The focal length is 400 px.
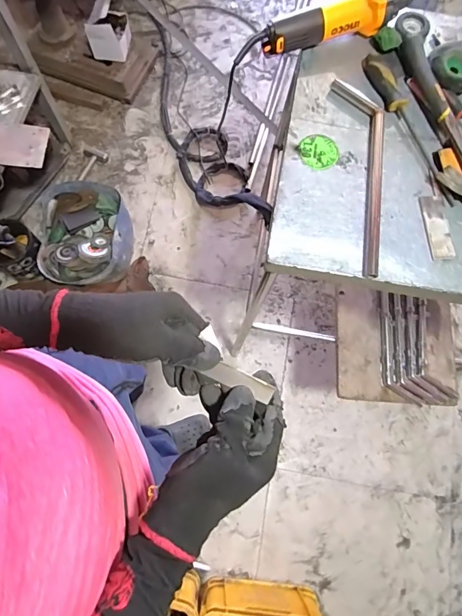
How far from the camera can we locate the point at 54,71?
5.649 feet

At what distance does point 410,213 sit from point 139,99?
1528mm

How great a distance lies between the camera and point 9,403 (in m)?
0.313

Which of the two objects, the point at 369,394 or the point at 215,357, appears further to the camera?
the point at 369,394

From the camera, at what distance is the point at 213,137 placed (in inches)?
66.85

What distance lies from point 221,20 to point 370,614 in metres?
2.496

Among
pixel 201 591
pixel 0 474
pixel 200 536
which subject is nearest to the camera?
pixel 0 474

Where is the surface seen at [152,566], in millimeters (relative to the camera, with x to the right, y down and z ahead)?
(-67, 220, 340)

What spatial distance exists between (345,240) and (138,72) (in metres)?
1.554

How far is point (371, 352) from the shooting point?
100.1 centimetres

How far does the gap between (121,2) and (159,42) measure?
0.372 metres

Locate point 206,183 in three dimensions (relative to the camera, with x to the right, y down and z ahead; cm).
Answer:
(-10.2, -51.1, 162.0)

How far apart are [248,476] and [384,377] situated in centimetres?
71.7

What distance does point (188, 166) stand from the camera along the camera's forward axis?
1.641 m

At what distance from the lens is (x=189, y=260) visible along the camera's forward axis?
1541 millimetres

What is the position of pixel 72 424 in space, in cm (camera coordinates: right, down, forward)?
(-14.2, 10.4, 35.5)

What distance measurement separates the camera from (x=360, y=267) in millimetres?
599

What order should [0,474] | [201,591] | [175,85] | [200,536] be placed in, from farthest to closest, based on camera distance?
[175,85] > [201,591] > [200,536] > [0,474]

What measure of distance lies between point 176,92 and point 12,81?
28.88 inches

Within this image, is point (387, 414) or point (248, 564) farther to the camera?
point (387, 414)

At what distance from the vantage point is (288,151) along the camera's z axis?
65.7cm

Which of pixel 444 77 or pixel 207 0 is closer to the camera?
pixel 444 77

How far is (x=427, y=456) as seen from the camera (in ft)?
4.616
